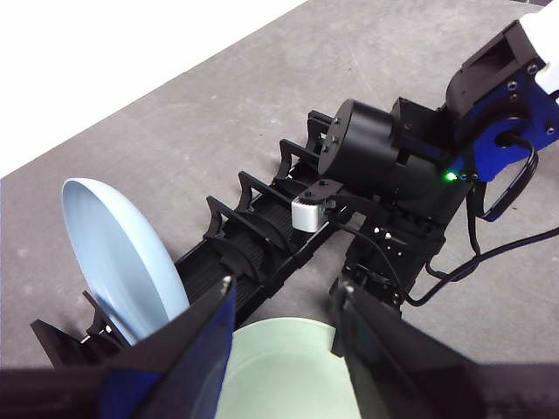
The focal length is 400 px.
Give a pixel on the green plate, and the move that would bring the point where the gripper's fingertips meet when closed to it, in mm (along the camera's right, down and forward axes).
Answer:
(288, 367), offset (2, 125, 267)

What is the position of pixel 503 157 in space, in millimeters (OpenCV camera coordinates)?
(137, -33, 251)

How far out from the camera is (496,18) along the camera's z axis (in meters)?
0.772

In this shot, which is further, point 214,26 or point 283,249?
point 214,26

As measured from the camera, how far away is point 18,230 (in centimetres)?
57.4

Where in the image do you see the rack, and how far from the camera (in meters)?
(263,236), 0.415 meters

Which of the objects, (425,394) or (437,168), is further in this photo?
(437,168)

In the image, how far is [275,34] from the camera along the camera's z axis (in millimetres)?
864

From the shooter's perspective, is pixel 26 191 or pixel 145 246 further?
pixel 26 191

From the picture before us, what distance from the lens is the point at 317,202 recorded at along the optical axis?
28.8 centimetres

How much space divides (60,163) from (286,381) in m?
0.527

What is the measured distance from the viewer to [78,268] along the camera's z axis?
20.09 inches

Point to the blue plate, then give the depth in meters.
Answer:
(114, 253), 0.403 meters

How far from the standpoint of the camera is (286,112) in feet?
2.192

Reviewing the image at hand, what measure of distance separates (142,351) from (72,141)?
720mm

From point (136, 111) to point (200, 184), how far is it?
259 millimetres

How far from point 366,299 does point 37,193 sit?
658mm

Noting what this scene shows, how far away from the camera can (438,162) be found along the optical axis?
26.8cm

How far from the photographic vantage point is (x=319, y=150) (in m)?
0.515

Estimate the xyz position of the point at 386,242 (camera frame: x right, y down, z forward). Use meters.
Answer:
(0.076, 0.024, 0.299)
